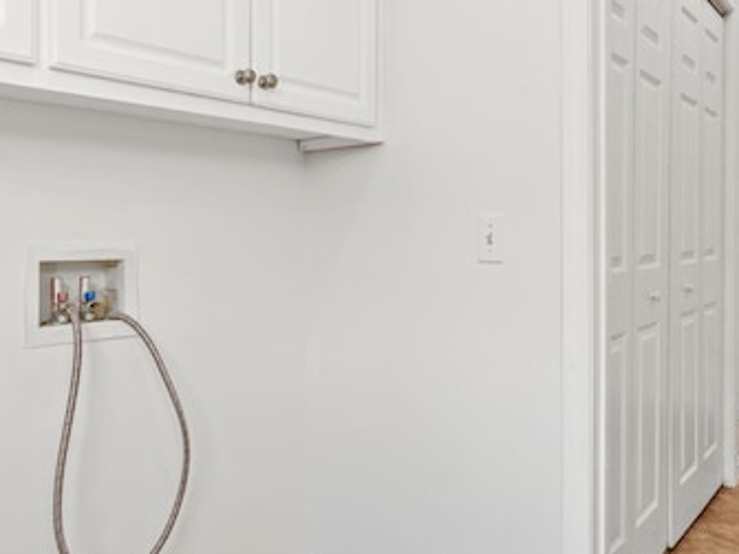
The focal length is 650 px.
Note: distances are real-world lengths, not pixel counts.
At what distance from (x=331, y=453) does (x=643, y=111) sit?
1332 millimetres

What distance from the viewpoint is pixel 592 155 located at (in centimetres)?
136

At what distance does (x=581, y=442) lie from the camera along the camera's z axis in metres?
1.40

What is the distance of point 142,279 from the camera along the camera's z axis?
1506 mm

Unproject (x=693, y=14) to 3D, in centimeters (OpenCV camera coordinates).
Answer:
(115, -94, 229)

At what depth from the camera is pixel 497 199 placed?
58.5 inches

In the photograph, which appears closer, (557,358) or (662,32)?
(557,358)

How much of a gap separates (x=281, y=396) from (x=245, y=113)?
0.84m

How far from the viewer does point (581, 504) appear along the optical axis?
4.63 ft

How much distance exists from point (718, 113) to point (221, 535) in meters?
2.38

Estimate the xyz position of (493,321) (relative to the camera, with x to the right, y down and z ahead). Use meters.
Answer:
(0.28, 0.10, 1.52)

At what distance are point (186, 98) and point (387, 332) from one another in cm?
79

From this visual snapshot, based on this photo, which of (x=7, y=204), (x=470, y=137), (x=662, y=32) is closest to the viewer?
(x=7, y=204)

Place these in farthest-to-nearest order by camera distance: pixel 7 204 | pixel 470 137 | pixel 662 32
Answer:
1. pixel 662 32
2. pixel 470 137
3. pixel 7 204

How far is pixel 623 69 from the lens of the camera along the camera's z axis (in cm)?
174

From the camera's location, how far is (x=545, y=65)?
1387mm

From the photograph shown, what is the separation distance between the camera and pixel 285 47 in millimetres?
1426

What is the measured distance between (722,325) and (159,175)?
7.72 ft

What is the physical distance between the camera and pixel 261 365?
5.92ft

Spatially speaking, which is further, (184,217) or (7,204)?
(184,217)

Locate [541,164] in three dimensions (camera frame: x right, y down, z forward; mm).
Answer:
(371, -247, 1411)

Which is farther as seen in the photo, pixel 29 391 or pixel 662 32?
pixel 662 32

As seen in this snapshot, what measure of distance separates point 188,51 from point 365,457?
114 cm
